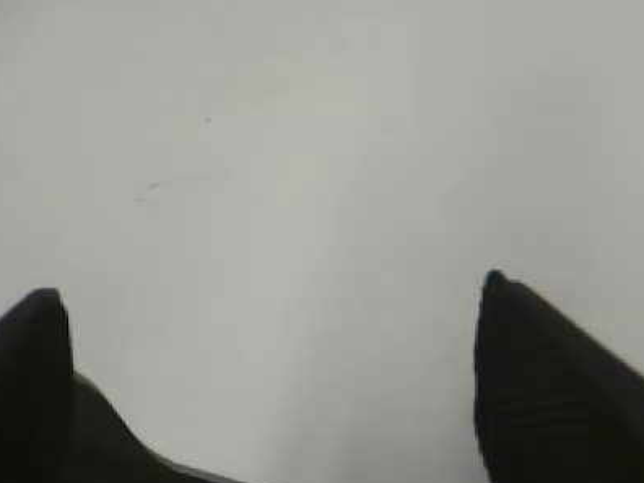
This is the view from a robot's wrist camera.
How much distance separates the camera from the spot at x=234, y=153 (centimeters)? 39.8
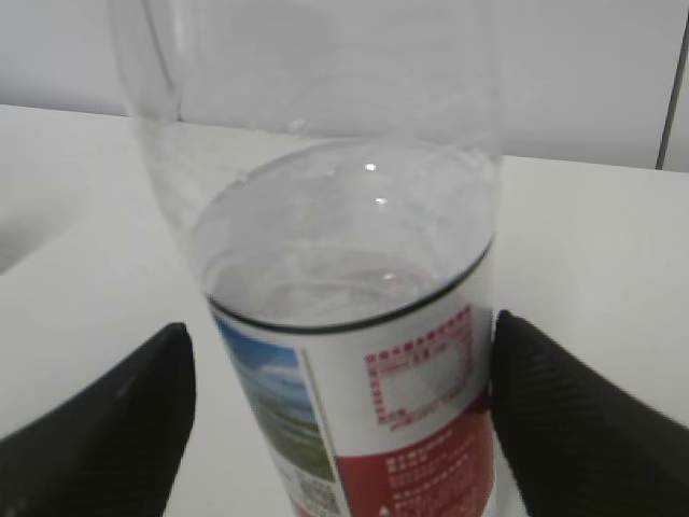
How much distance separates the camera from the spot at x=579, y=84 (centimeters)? 33.0
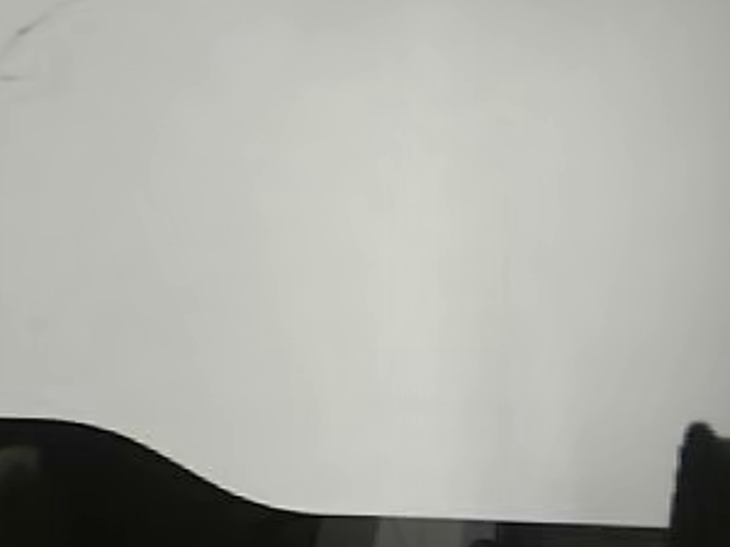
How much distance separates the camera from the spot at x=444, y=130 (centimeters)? 25.6
